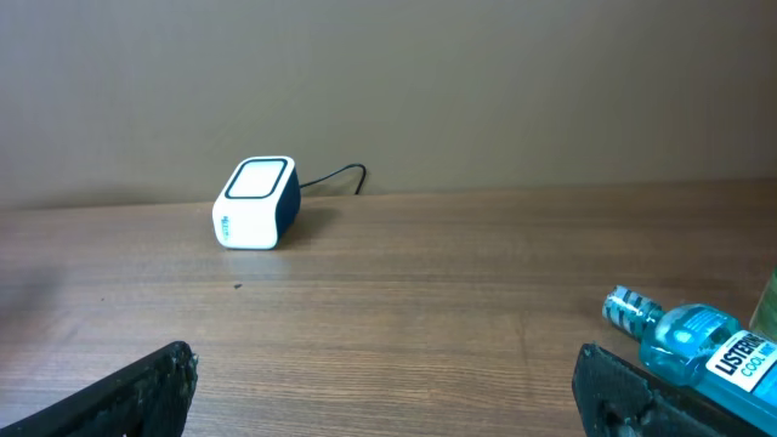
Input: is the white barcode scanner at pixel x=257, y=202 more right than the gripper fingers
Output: No
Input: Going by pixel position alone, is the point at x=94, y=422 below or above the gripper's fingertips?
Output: Below
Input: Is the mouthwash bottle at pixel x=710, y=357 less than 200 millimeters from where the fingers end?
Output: No
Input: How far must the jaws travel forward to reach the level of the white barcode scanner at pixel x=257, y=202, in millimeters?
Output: 383
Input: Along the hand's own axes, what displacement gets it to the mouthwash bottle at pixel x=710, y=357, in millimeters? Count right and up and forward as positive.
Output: (212, -118, 124)
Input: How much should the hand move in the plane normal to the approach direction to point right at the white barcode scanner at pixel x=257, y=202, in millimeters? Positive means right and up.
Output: (-161, -116)
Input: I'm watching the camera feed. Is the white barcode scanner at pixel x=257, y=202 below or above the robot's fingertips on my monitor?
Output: Above
